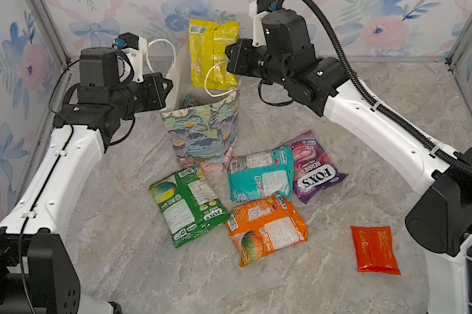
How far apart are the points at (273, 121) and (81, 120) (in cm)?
59.8
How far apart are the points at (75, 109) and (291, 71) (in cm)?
33.1
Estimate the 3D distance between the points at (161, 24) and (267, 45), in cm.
59.2
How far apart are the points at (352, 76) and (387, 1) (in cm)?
64.6
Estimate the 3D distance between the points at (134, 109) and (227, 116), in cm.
20.3
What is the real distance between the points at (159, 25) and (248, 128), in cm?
39.7
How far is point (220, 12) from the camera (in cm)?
114.6
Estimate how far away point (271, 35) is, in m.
0.636
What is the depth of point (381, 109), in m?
0.559
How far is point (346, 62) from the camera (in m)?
0.581
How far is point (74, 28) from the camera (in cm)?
118.5
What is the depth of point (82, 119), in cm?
59.0
